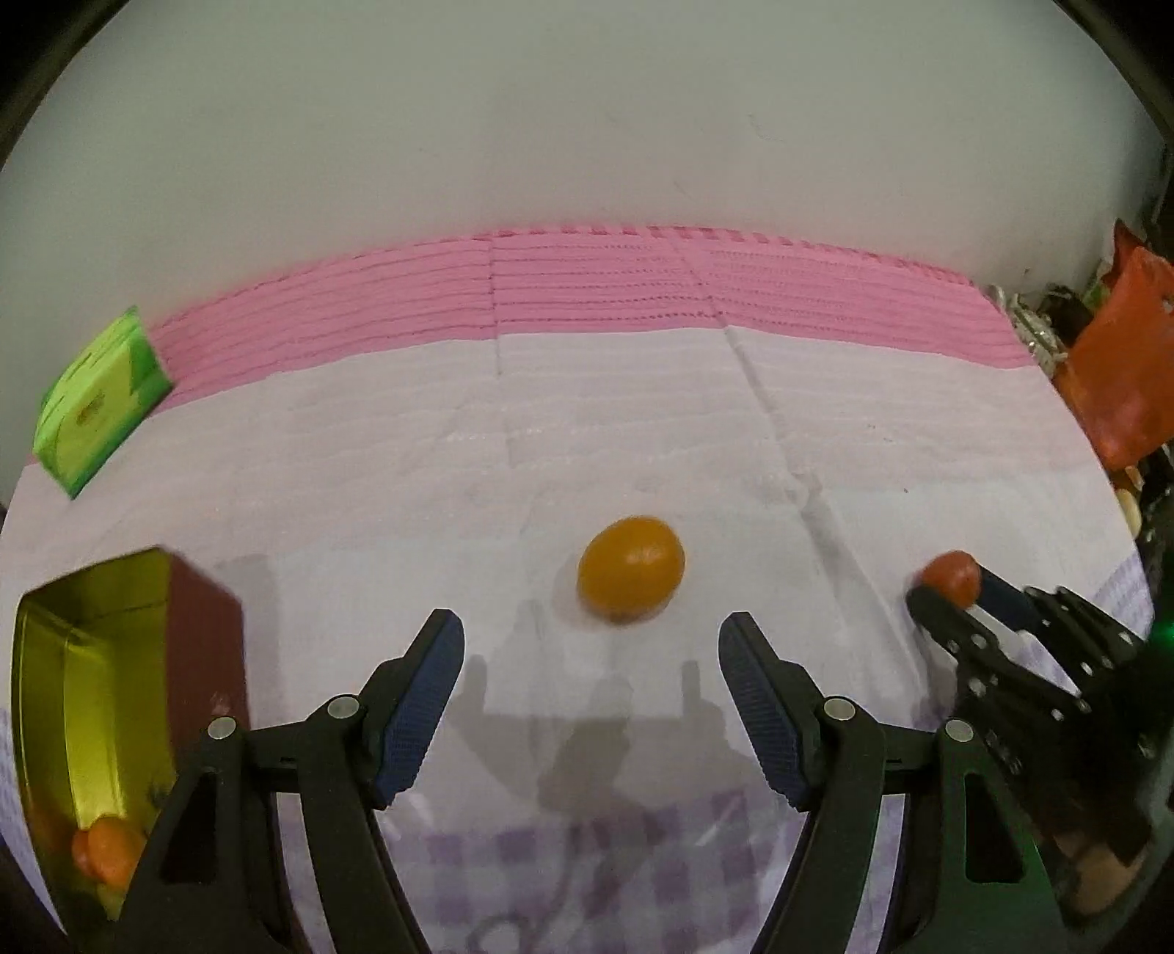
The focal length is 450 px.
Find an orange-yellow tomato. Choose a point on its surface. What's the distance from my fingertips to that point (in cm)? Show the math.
Where the fingertips would meet: at (587, 613), depth ≈ 13.1 cm
Orange-yellow tomato: at (631, 576), depth ≈ 15.0 cm
Forward = object depth - fingertip depth = 15.0 - 13.1 = 1.9 cm
Right of the fingertips ≈ 1.5 cm
Down from the fingertips ≈ -0.8 cm
Straight-line distance = sqrt(forward^2 + right^2 + down^2) = sqrt(1.9^2 + 1.5^2 + (-0.8)^2) = 2.5 cm
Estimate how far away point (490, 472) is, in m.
0.20
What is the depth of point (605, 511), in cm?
19.3
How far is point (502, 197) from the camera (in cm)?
30.2
